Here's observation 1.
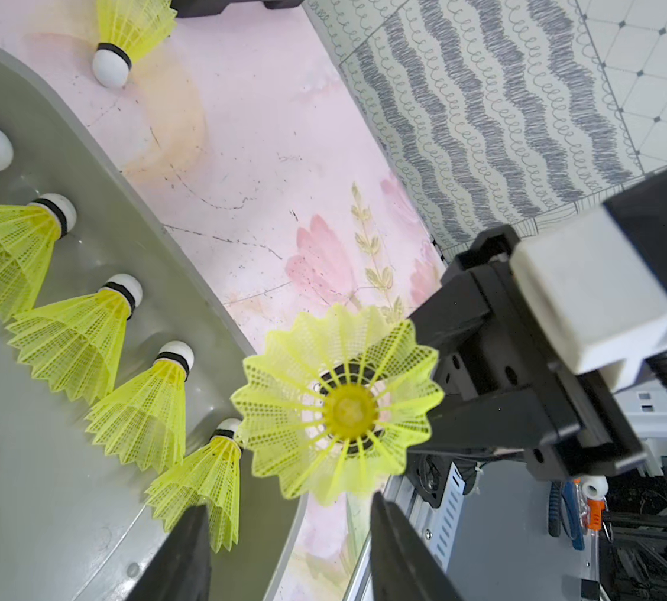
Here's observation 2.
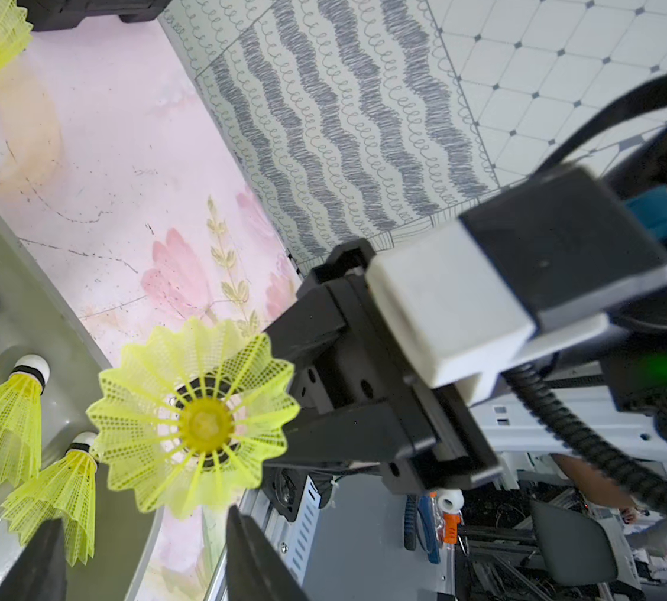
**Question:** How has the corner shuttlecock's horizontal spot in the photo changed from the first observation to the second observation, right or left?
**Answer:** left

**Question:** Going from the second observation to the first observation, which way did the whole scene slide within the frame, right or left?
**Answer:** right

